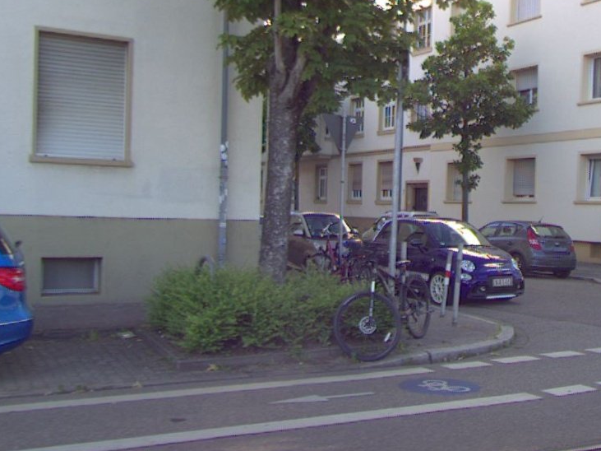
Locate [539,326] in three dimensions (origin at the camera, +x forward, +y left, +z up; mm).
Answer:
(10475, -3173, -1278)

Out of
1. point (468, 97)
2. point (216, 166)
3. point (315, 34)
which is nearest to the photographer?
point (315, 34)

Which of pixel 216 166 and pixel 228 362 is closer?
pixel 228 362

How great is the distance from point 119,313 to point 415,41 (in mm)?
4560

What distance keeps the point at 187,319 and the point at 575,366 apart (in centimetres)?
387

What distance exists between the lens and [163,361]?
7944 mm

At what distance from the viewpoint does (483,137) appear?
3051cm

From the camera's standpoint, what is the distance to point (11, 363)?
764cm

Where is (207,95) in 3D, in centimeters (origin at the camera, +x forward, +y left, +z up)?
(1174, 131, 178)

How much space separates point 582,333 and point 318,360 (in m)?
3.69

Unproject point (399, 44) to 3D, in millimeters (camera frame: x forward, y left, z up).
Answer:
(9059, -1118, 1963)

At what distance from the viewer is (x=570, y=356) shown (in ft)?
27.3

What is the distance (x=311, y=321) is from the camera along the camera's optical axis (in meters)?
8.75

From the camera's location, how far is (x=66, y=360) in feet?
25.6

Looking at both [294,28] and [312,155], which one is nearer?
[294,28]

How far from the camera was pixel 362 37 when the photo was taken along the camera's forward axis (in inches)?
356

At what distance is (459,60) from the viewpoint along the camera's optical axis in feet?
89.8

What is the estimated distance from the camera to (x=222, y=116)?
1172 centimetres

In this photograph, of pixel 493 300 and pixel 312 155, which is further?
pixel 312 155

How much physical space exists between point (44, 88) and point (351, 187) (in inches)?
1203

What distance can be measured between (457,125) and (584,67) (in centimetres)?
459

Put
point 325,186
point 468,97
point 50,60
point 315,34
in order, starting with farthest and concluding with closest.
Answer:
1. point 325,186
2. point 468,97
3. point 50,60
4. point 315,34

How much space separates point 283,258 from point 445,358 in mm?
2282
